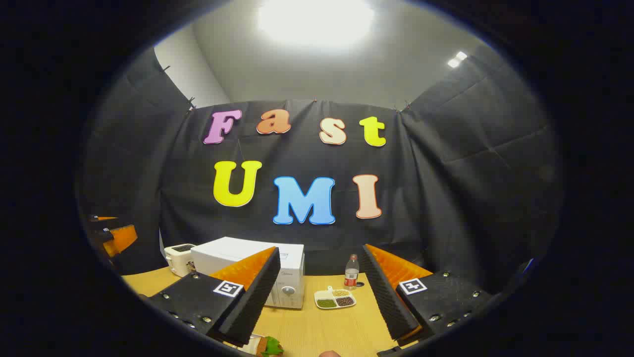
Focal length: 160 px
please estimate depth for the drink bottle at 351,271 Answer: 56.7cm
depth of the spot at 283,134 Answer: 94.7cm
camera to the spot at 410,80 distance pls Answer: 148.7cm
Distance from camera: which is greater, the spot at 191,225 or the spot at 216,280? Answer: the spot at 191,225
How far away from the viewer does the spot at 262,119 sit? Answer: 96.4cm
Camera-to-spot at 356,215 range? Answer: 86.5cm
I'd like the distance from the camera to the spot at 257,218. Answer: 80.2cm
